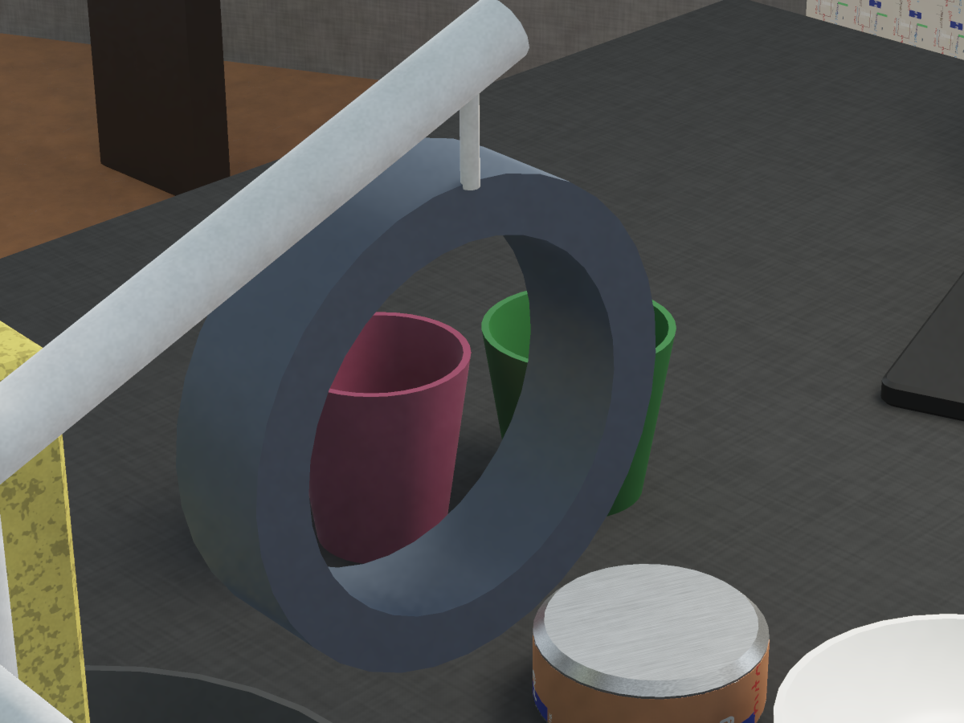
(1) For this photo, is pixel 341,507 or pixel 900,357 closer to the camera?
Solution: Pixel 341,507
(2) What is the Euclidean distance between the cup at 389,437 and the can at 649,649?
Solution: 14.6cm
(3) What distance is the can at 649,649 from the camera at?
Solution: 85.4cm
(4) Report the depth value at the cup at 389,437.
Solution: 93.7cm
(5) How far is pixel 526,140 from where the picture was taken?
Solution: 138.6cm
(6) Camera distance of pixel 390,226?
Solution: 42.1cm
